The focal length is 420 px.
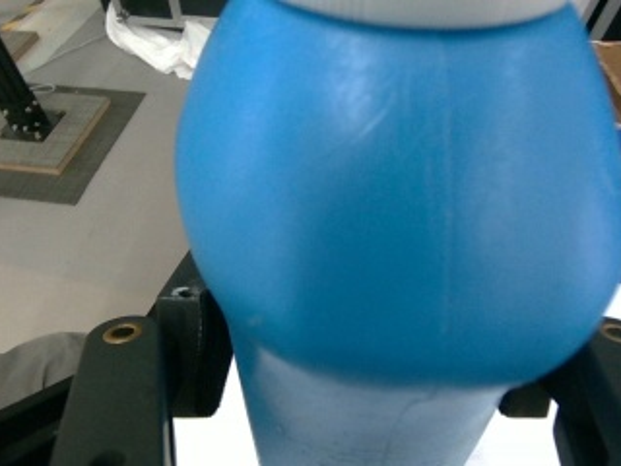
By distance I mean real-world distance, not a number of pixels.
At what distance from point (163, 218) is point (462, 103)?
1.30 metres

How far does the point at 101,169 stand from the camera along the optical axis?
138.8 cm

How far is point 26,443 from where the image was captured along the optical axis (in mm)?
66

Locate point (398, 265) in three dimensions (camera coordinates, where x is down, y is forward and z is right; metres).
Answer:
(0.004, 0.050, 0.010)

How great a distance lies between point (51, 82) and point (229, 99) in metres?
2.04

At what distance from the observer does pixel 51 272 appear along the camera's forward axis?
1.14 m

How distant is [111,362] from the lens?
6.5 cm

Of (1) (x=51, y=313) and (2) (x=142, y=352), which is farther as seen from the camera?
(1) (x=51, y=313)

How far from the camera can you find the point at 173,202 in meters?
1.30

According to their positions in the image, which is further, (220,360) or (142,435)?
(220,360)

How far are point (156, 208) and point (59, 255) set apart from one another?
297 millimetres

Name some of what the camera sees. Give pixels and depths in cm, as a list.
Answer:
- bottle (398, 202): 4.8 cm

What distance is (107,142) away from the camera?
4.821 feet

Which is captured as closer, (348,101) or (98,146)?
(348,101)

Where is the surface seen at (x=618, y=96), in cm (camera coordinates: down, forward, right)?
(-8.7, 27.0, 19.6)

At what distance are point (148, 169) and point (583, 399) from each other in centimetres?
146.7

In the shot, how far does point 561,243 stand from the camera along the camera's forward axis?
0.166 feet

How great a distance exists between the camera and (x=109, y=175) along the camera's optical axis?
1.37m
